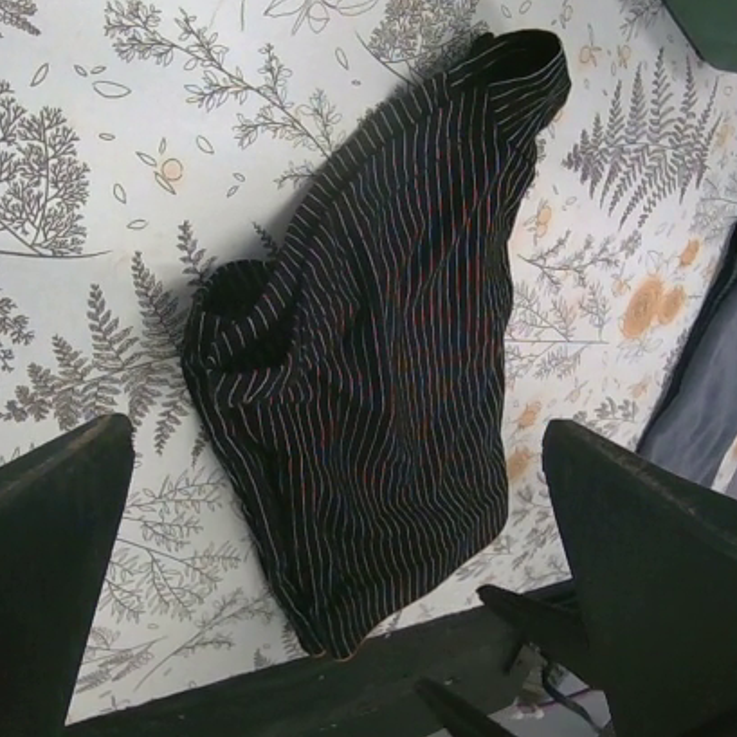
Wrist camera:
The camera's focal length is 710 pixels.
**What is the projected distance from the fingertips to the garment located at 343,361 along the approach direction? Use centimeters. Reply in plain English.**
Projected onto the approach axis, the distance from the fingertips to the garment located at 343,361 comes to 10.0 centimeters.

